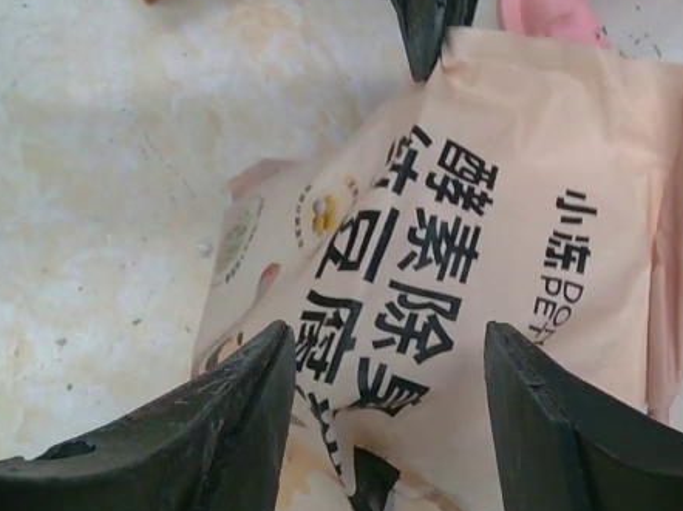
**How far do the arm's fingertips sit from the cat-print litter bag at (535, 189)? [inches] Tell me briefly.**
The cat-print litter bag at (535, 189) is located 3.1 in from the end effector's fingertips.

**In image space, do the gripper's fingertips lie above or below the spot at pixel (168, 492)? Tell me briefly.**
In the picture, the gripper's fingertips are above the spot at pixel (168, 492).

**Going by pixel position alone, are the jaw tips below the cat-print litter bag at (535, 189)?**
Yes.

